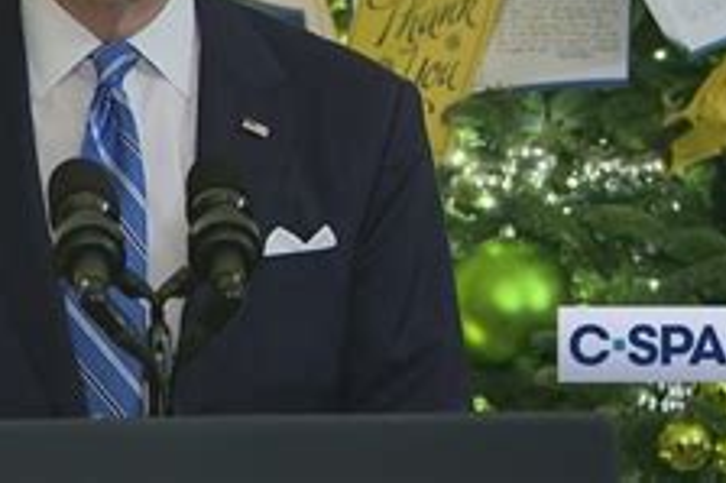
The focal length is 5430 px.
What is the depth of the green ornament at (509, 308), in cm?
638.7
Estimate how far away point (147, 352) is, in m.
3.381
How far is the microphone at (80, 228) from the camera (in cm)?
337.5
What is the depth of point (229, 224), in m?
3.377
